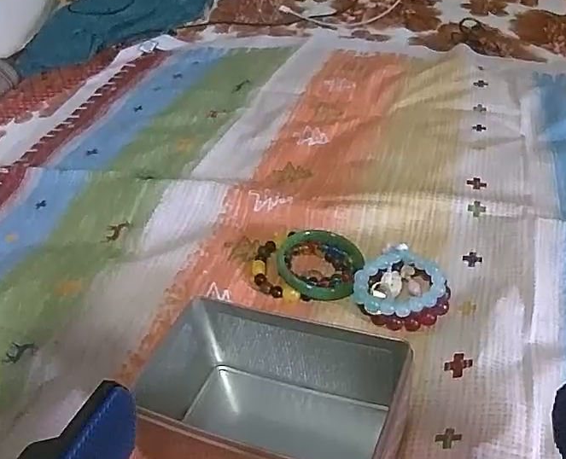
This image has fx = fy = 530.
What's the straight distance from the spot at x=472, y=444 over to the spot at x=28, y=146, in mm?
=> 680 mm
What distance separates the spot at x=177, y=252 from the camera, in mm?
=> 460 mm
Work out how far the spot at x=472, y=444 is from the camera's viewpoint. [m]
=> 0.278 m
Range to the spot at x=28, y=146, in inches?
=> 27.2 in
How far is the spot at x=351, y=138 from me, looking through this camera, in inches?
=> 23.2 in
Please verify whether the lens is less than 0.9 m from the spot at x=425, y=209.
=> Yes
